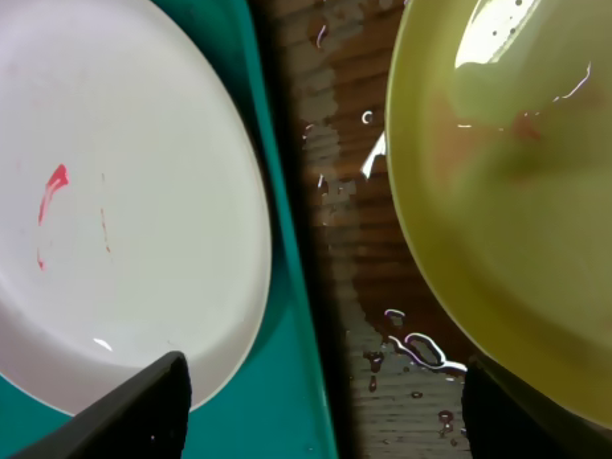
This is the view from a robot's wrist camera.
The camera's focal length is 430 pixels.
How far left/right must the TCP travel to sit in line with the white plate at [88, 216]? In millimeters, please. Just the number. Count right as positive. -103
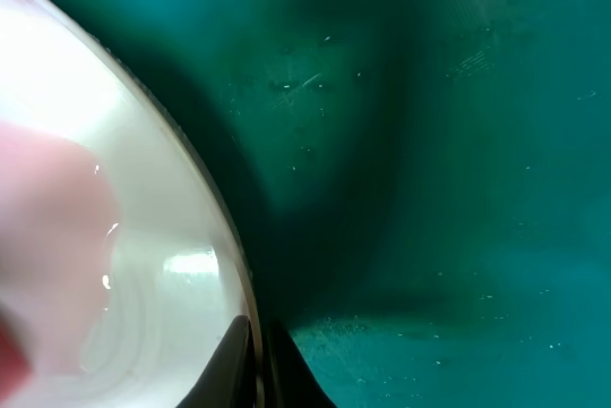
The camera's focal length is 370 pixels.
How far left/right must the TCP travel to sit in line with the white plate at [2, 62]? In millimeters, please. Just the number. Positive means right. -60
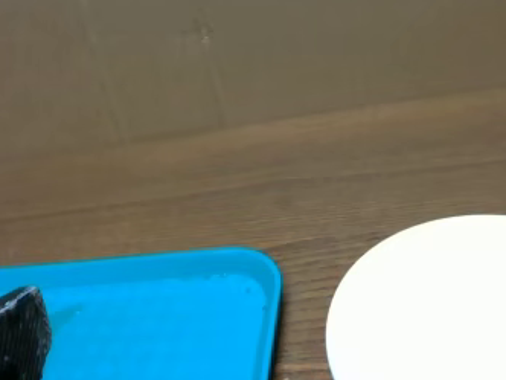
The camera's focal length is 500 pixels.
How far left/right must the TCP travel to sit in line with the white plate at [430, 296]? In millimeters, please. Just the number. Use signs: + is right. +95
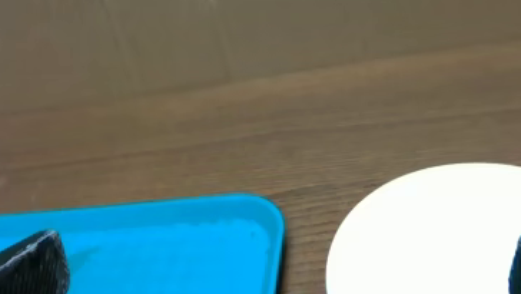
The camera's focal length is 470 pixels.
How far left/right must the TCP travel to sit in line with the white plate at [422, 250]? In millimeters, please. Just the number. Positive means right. +91
